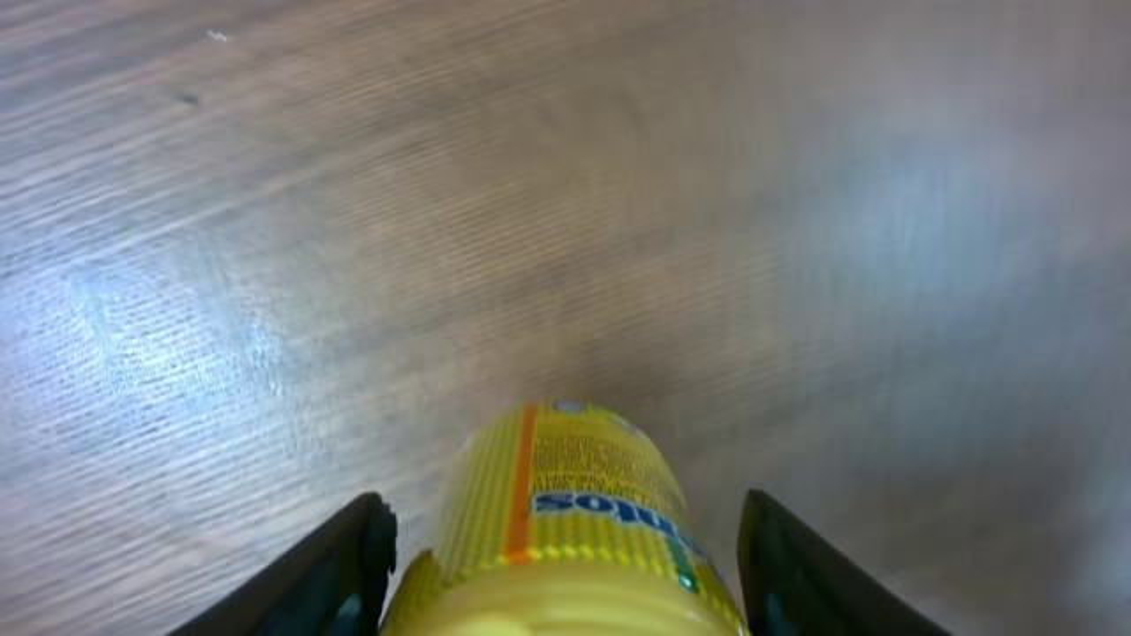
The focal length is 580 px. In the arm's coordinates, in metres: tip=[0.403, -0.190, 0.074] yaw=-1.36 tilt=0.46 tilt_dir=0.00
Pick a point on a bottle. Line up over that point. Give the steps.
Bottle: at (566, 520)
Where the gripper would land: (560, 522)
Gap right in the image ≈ -0.001 m
Gap up in the image ≈ 0.005 m
Image right, in the arm's axes = (cos(yaw), sin(yaw)) = (cos(-1.36), sin(-1.36)) = (0.209, -0.978)
Image up, in the arm's axes = (-sin(yaw), cos(yaw)) = (0.978, 0.209)
Move = gap right · image right + gap up · image up = -0.001 · (0.209, -0.978) + 0.005 · (0.978, 0.209) = (0.005, 0.002) m
New position = tip + move = (0.403, -0.190) + (0.005, 0.002) = (0.408, -0.188) m
Length of the move = √(0.005² + 0.002²) = 0.005 m
Lined up before moving (within 0.02 m)? 0.005 < 0.02, so yes
